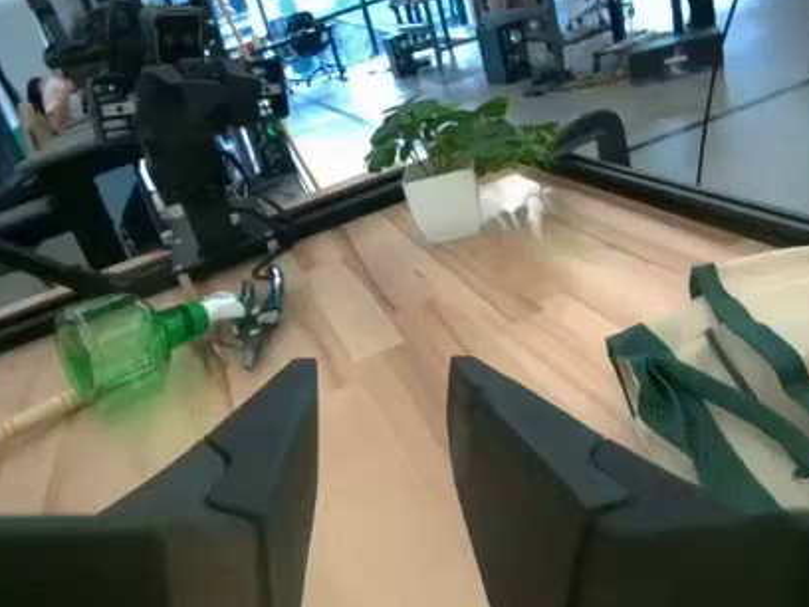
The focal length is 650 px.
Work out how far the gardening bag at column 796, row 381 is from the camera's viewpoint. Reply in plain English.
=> The distance from the camera to the gardening bag at column 796, row 381 comes out to 23.7 centimeters.
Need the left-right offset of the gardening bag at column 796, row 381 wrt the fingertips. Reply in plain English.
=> The lateral offset of the gardening bag at column 796, row 381 from the gripper fingertips is 16.4 centimeters to the right.
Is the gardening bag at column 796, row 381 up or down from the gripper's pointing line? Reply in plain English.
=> To aim directly at the gardening bag at column 796, row 381, the end effector must shift, in its own frame, down.
